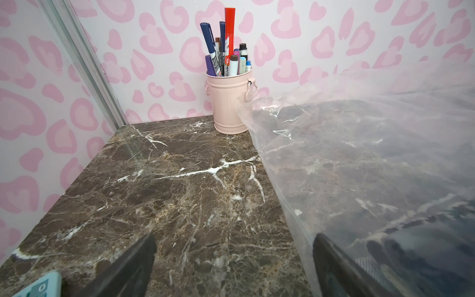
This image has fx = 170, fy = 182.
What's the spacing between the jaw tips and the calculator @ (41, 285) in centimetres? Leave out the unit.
20.8
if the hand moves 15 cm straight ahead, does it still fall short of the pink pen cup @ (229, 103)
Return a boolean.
True
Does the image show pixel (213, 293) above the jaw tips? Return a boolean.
False
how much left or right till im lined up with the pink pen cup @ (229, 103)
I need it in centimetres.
left 0.5
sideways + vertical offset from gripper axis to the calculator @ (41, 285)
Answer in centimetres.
left 18.4, down 9.5
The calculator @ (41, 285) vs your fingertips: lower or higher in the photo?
Lower
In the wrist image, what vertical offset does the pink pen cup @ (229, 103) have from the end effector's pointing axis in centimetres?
up 1.1
